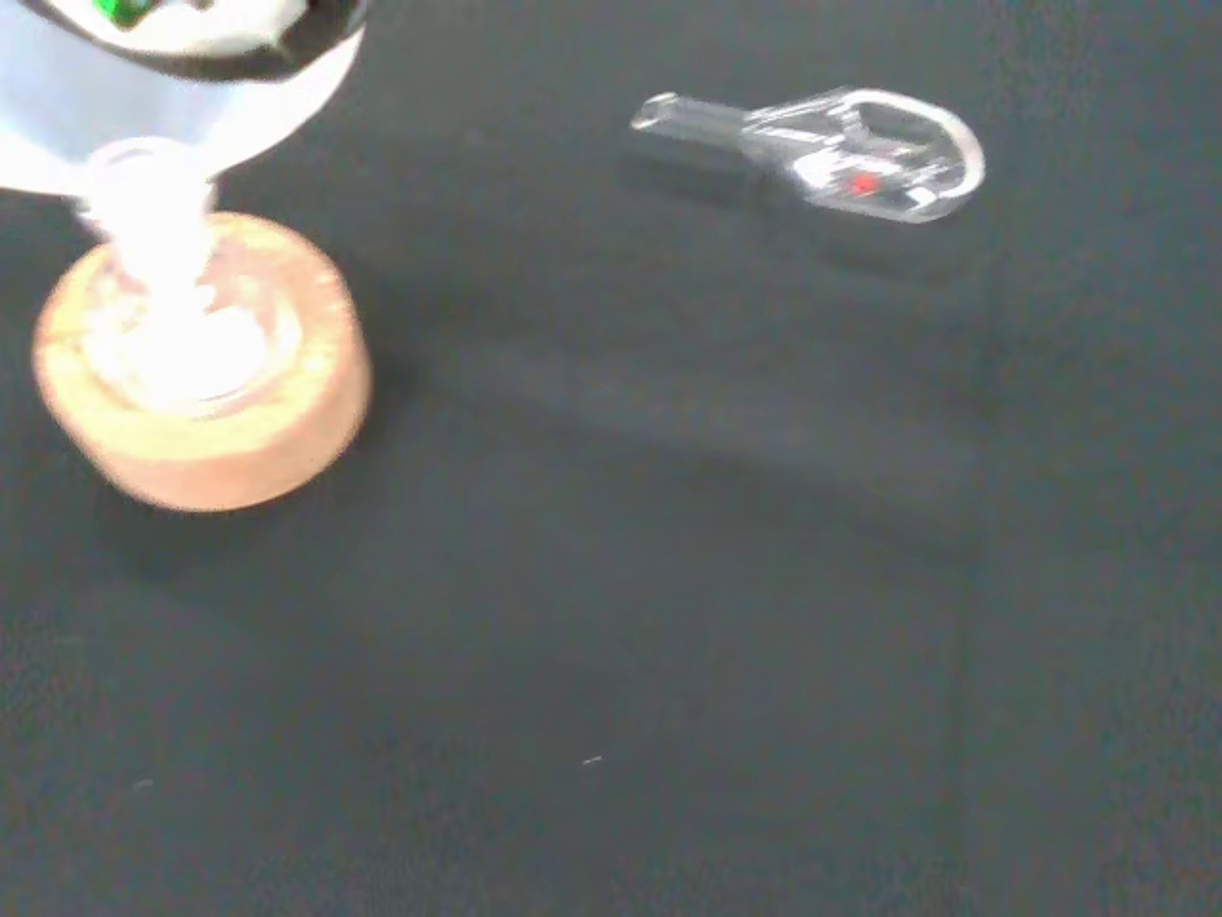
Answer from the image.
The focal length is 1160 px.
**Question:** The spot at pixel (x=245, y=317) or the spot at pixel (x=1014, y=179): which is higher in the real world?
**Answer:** the spot at pixel (x=245, y=317)

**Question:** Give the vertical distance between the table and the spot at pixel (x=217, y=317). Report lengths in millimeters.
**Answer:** 43 millimetres

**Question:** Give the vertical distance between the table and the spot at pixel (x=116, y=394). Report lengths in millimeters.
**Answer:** 31 millimetres

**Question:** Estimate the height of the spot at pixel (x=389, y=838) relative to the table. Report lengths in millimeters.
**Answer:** 0 millimetres

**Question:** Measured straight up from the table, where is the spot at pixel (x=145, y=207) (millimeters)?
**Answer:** 101 millimetres

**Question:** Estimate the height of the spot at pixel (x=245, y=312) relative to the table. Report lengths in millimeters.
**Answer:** 40 millimetres

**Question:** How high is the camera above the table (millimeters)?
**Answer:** 300 millimetres

